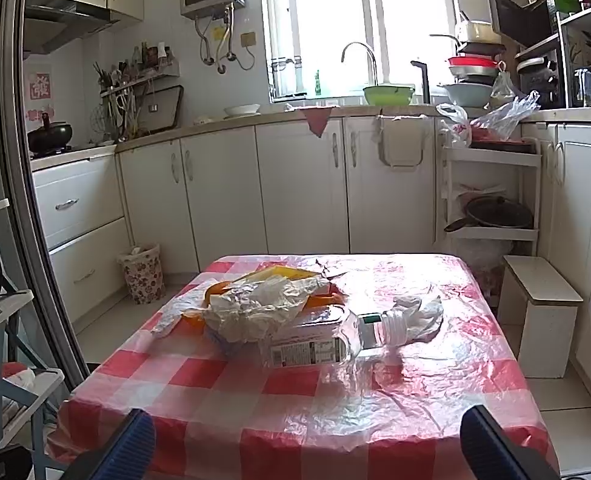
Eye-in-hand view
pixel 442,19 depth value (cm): 168
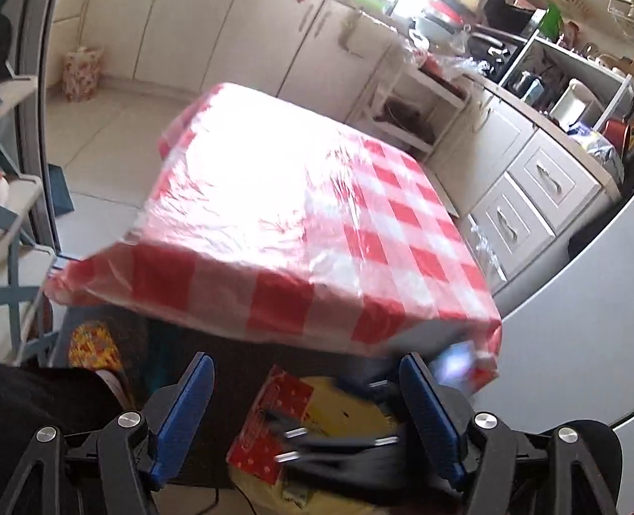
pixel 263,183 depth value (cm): 37
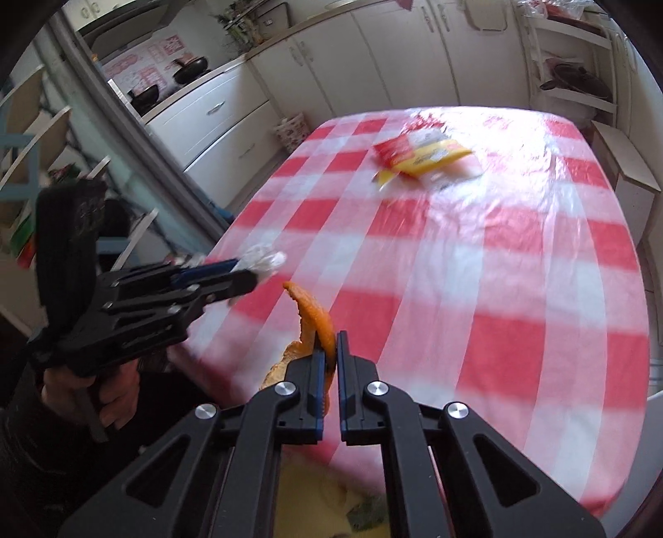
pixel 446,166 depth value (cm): 25
